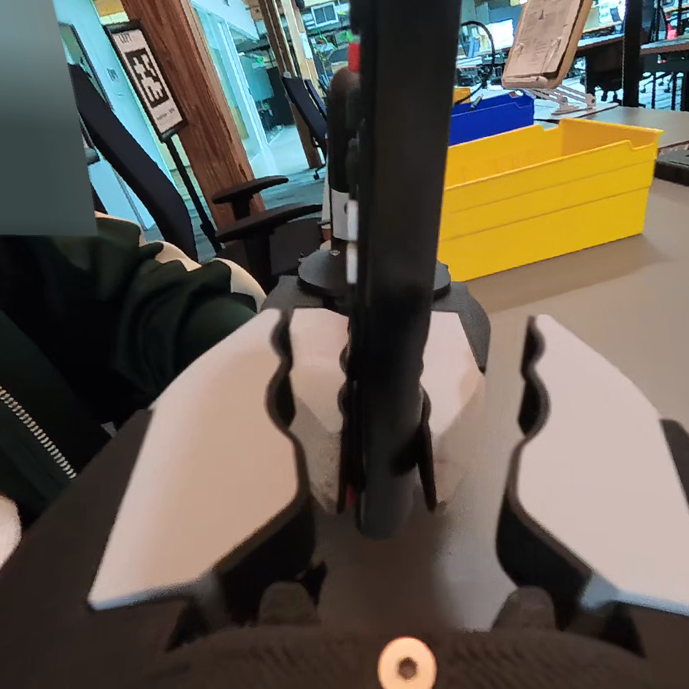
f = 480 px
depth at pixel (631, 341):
32.3 cm.
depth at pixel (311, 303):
20.7 cm.
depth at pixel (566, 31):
100.4 cm.
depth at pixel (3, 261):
34.1 cm.
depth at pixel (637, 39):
132.8 cm.
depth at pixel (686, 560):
6.0 cm.
